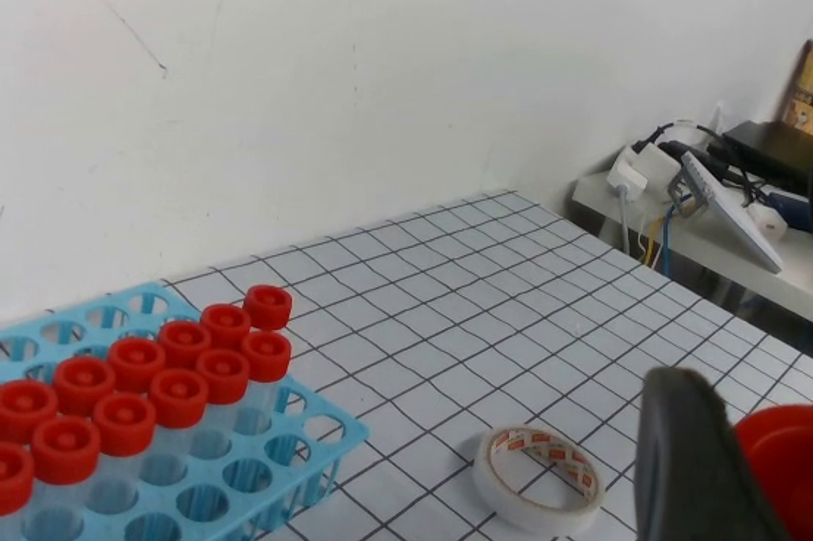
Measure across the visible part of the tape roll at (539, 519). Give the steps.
True size ≈ 8.3 cm
Edges: (479, 451), (598, 511)
Apparent size = √((598 - 479)² + (511 - 451)²) = 133 px
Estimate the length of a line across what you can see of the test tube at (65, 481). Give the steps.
True size ≈ 2.3 cm
Edges: (36, 479), (90, 484)
Apparent size = √((90 - 36)² + (484 - 479)²) = 54 px
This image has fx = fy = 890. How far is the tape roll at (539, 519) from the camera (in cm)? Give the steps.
Depth = focal length · true size / apparent size = 890 · 8.3 / 133 = 55.5 cm
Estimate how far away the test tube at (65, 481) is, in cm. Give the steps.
Depth = focal length · true size / apparent size = 890 · 2.3 / 54 = 37.9 cm
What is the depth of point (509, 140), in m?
1.007
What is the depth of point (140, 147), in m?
0.613
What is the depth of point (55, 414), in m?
0.415
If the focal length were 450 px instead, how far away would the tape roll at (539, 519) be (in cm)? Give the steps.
Depth = focal length · true size / apparent size = 450 · 8.3 / 133 = 28.1 cm
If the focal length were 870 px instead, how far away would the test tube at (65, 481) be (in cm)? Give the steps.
Depth = focal length · true size / apparent size = 870 · 2.3 / 54 = 37.1 cm
